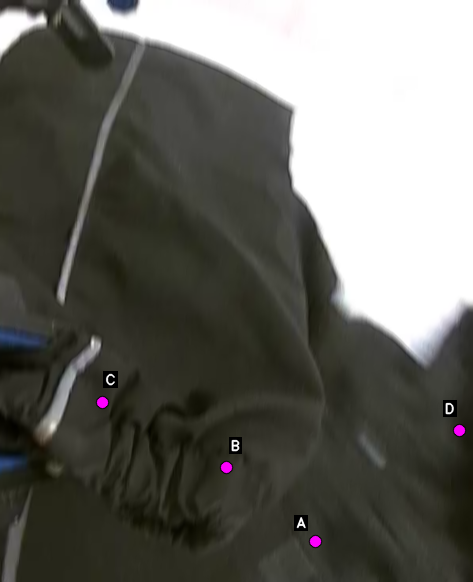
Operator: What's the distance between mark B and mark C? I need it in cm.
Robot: approximately 3.0 cm
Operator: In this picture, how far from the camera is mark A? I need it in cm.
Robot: approximately 21.7 cm
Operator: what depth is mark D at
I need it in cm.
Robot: approximately 30.6 cm
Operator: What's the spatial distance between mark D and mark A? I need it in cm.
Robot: approximately 15.0 cm
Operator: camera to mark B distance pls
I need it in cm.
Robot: approximately 9.9 cm
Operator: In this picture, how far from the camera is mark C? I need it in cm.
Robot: approximately 9.8 cm
